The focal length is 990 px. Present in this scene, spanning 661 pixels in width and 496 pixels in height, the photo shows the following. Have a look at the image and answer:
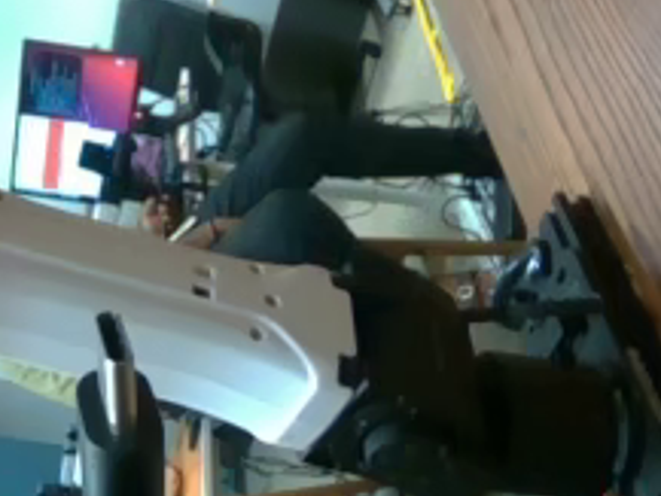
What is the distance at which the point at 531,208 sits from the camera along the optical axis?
0.652m

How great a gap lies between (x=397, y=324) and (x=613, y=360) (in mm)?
120

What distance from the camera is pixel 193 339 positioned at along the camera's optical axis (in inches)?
14.83

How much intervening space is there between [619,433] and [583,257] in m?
0.113

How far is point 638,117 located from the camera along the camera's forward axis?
0.549 m

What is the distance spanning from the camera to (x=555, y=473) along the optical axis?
0.450m

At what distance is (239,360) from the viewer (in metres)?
0.384

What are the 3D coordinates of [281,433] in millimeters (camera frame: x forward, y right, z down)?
(407, -21, 76)

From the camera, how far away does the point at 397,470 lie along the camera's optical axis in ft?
1.376

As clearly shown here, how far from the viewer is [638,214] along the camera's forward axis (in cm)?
53.4

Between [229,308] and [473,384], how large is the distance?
11.7 cm

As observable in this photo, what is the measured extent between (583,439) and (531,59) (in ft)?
1.031

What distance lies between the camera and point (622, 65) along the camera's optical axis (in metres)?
0.572

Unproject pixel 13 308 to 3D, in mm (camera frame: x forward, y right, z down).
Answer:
(352, -117, 23)

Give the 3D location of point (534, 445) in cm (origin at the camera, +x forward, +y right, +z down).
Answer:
(44.4, 8.4, 8.4)

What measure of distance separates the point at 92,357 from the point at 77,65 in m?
2.987

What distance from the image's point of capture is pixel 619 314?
50.6cm
